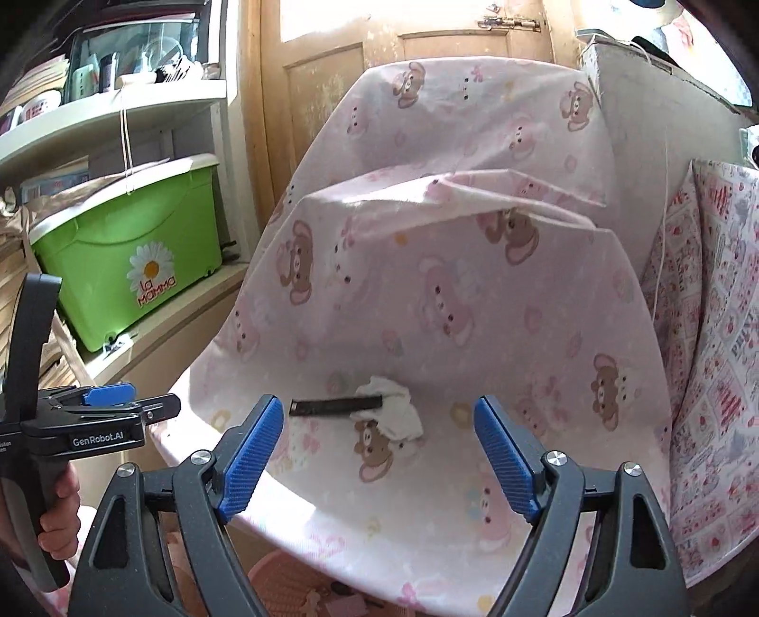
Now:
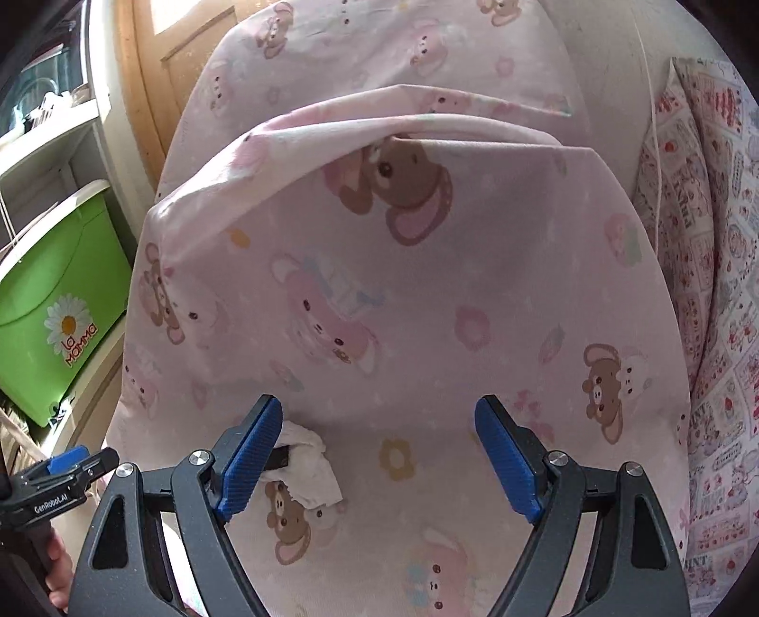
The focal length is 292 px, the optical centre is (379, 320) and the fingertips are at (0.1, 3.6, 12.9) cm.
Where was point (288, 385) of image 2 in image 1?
[391, 351]
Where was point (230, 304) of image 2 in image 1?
[372, 280]
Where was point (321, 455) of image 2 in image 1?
[409, 402]
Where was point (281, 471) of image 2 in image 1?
[374, 411]
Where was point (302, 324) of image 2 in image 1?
[429, 302]
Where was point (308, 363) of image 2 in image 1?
[419, 333]
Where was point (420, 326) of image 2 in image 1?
[504, 314]
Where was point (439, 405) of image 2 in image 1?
[499, 376]
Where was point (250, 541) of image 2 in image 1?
[336, 464]
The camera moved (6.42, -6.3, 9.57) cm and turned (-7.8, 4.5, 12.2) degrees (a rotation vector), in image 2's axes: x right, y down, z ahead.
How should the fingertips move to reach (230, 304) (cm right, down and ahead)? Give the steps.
Match in image 1: (372, 280)
Lens distortion: too large to triangulate
Estimated depth ≈ 18.6 cm
Right of the camera ≈ -10.5 cm
Down from the camera ≈ -1.1 cm
Offset = (right, down, depth) - fingertips = (-10.5, -1.1, 18.6) - (0.1, 3.6, 12.9) = (-10.6, -4.7, 5.7) cm
Between the fingers? no
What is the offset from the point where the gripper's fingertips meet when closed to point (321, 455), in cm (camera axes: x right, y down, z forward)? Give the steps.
Match in image 1: (409, 402)
Lens distortion: too large to triangulate
Estimated depth ≈ 19.8 cm
Right of the camera ≈ -4.3 cm
Down from the camera ≈ 10.1 cm
Offset = (right, down, depth) - fingertips = (-4.3, 10.1, 19.8) - (0.1, 3.6, 12.9) = (-4.4, 6.5, 6.9) cm
Between the fingers? no
